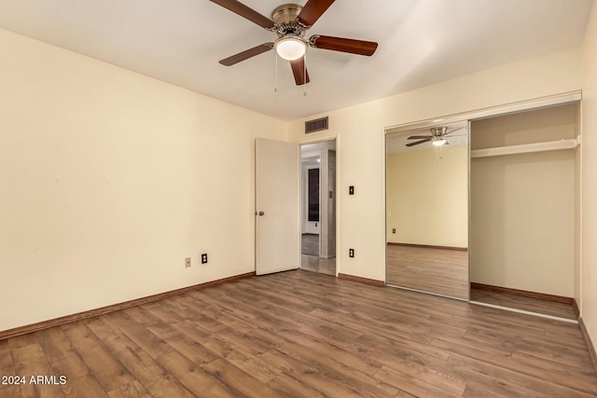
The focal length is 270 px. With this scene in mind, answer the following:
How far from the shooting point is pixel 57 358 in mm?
1929

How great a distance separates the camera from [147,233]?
3.05 meters

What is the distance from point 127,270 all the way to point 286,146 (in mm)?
2793

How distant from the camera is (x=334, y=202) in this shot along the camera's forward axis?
550 cm

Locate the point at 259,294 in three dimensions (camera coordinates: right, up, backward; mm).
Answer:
(-471, -1157, -3303)

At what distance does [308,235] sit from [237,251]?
5.04 metres

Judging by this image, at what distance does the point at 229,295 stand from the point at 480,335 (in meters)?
2.55

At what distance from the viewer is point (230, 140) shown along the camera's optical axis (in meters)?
3.92

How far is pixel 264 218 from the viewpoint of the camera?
420cm

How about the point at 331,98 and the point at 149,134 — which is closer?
the point at 149,134

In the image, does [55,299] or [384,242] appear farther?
[384,242]

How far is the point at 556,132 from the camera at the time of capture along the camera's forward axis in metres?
2.97

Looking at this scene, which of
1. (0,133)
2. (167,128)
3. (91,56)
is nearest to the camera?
(0,133)

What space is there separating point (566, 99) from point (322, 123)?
2762 mm

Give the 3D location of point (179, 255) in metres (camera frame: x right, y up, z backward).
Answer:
(-1.46, -0.70, -3.33)

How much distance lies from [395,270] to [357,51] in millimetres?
2867

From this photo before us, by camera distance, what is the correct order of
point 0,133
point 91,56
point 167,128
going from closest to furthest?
point 0,133 < point 91,56 < point 167,128

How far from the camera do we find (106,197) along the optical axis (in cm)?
276

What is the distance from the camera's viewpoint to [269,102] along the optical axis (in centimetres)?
383

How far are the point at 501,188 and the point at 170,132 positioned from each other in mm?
4075

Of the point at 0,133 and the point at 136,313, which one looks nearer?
the point at 0,133

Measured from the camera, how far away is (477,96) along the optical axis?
295 centimetres

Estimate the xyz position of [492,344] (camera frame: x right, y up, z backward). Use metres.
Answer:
(1.50, -1.13, -2.11)
